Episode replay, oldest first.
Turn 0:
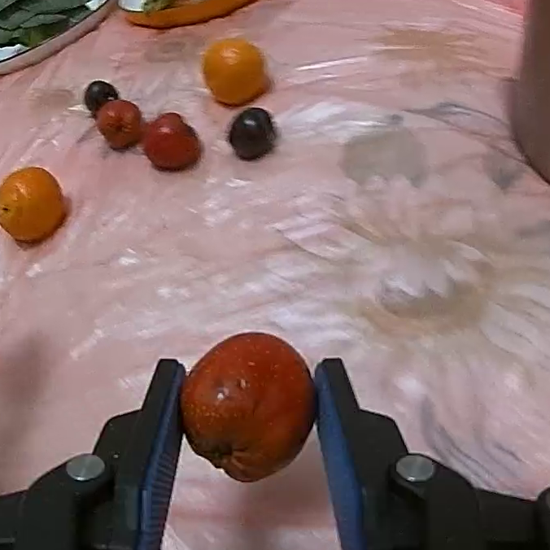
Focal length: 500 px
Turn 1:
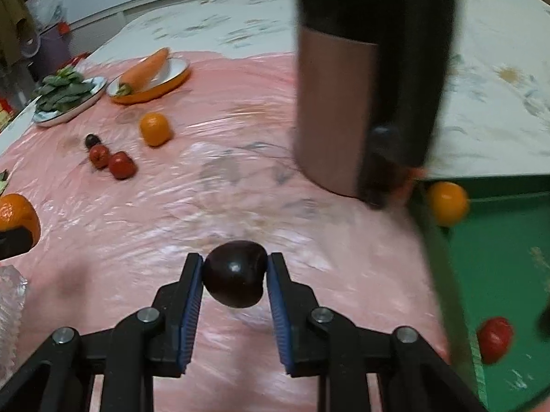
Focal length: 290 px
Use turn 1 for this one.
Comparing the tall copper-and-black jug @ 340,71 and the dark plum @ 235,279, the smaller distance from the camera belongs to the dark plum.
